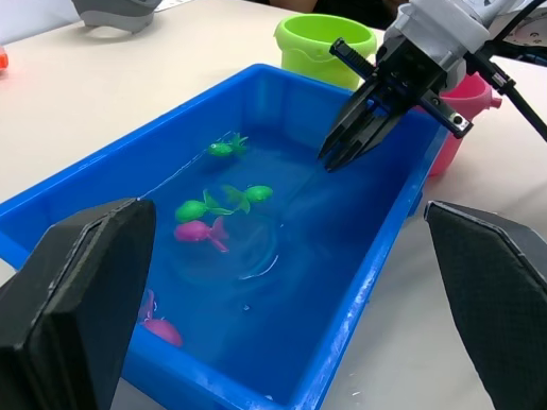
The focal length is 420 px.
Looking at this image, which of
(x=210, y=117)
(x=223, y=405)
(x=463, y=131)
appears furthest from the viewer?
(x=210, y=117)

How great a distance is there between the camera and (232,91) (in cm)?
39.0

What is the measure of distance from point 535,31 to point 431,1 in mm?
111

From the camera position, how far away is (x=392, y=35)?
0.277 m

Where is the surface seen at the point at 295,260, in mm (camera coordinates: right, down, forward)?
(15, 40, 300)

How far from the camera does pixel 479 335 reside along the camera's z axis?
0.259 ft

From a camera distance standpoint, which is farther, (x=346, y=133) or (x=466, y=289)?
(x=346, y=133)

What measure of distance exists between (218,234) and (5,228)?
0.135 metres

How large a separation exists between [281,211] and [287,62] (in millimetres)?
210

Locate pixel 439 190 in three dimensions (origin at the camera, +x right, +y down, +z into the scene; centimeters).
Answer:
(16.1, -1.4, 40.4)

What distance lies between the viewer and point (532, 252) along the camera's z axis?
0.069 metres

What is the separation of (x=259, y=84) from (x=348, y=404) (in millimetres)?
287

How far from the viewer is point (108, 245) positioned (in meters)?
0.070

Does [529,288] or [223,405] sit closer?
[529,288]

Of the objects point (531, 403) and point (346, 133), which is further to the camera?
point (346, 133)

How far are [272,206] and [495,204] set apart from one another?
22.4cm

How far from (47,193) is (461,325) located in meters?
0.240

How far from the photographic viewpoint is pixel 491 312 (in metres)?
0.075

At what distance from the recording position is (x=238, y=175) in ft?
1.217

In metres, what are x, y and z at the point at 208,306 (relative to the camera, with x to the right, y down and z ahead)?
(-0.042, 0.064, 0.268)

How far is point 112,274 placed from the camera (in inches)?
2.80

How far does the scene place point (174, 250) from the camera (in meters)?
0.299

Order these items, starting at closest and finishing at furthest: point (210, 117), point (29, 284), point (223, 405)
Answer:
point (29, 284), point (223, 405), point (210, 117)
